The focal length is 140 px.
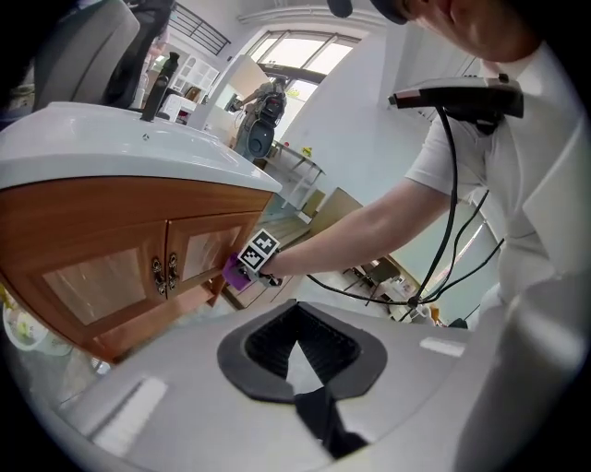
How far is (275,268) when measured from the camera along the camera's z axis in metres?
0.35

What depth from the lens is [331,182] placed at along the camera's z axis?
243.8 centimetres

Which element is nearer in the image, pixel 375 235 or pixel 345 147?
pixel 375 235

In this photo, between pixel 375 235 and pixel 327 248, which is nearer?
pixel 375 235

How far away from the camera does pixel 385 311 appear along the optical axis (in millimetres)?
2012

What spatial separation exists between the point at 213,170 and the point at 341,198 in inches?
97.20

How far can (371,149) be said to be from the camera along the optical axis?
2054 millimetres

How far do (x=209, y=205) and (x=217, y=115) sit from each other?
10.267 ft

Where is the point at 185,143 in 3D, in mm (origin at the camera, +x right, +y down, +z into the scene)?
(-344, -286, 321)

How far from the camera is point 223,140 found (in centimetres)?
253.6

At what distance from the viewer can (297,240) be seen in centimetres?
189.8

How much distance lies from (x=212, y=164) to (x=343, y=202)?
2.47 m

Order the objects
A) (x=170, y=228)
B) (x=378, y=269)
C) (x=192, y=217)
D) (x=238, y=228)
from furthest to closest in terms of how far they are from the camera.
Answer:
(x=378, y=269) > (x=238, y=228) > (x=192, y=217) > (x=170, y=228)

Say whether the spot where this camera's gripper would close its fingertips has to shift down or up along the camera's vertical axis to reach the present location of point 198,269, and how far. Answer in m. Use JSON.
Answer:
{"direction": "down", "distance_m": 0.049}

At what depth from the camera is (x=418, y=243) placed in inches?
74.40

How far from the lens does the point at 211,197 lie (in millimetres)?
237

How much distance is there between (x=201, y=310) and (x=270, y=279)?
0.64 meters

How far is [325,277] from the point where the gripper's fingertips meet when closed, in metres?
1.89

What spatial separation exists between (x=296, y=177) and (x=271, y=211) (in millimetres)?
1048

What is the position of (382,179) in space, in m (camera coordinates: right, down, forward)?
(1.529, -0.968, 2.112)

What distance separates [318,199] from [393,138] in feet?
5.93

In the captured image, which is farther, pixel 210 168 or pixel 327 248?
pixel 327 248

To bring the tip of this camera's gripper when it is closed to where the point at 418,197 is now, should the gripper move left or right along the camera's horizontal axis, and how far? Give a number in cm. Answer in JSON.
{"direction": "right", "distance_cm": 20.9}

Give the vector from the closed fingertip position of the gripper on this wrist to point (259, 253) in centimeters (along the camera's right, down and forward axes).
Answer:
(-9.2, -0.7, 21.5)

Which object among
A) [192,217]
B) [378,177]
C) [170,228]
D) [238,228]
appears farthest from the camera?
[378,177]

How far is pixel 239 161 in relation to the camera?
0.40 m

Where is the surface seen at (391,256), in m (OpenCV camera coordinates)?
(1.248, 0.289, 1.580)
